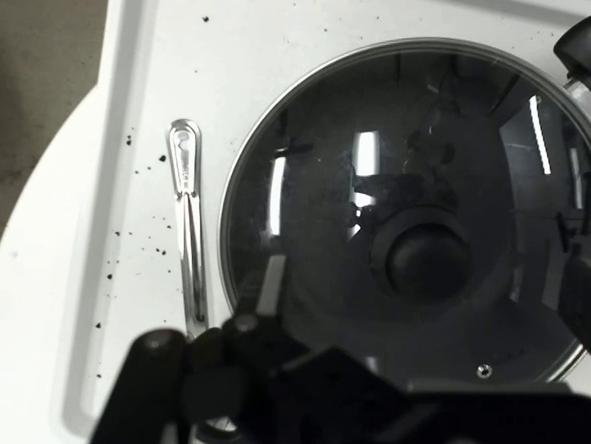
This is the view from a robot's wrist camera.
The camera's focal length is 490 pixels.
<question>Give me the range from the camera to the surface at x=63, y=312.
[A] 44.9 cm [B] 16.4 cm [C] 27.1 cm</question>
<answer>A</answer>
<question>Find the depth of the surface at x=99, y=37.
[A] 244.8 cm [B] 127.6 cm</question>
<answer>B</answer>
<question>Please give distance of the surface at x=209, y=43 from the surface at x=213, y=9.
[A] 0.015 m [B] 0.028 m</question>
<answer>B</answer>
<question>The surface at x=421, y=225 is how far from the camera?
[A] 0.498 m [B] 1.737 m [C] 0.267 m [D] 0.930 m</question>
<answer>C</answer>
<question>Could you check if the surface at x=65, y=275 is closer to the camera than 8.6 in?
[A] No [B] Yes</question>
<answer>A</answer>
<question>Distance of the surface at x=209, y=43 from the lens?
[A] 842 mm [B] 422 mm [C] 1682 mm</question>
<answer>B</answer>
